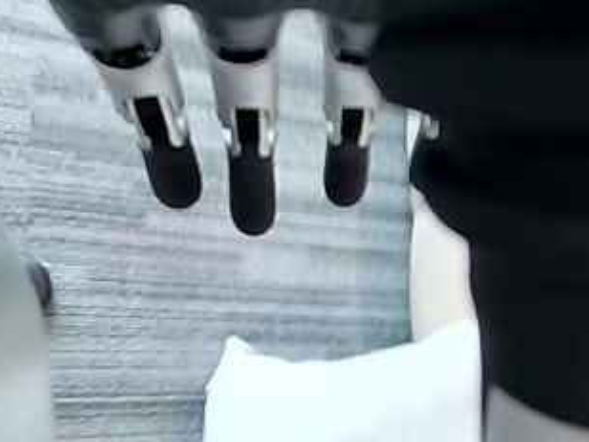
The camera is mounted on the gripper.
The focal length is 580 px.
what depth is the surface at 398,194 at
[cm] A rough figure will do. It's 70 centimetres away.
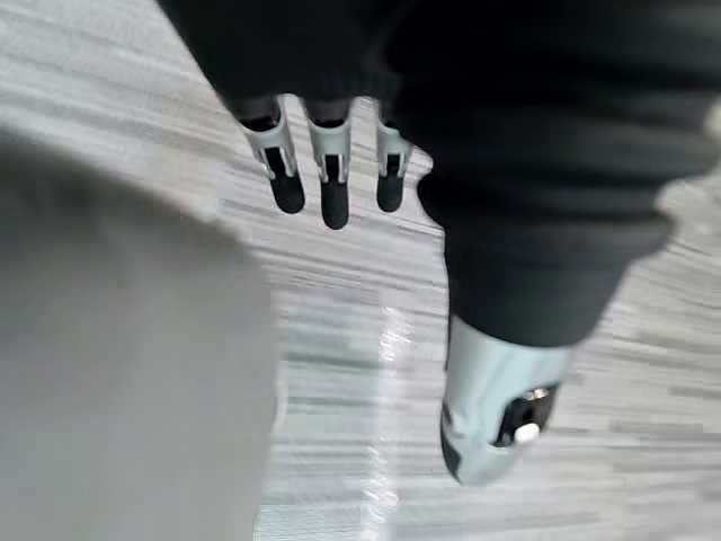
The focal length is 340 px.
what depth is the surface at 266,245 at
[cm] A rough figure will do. It's 57 centimetres away.
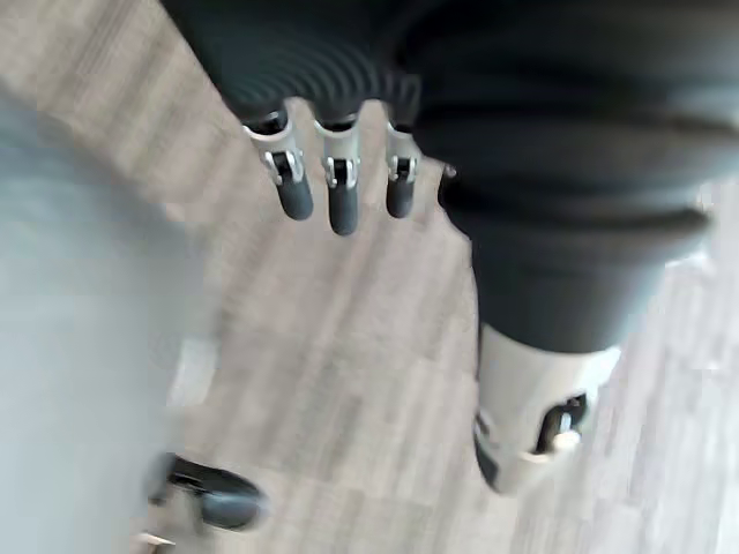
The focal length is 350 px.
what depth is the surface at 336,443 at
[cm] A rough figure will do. It's 60 centimetres away.
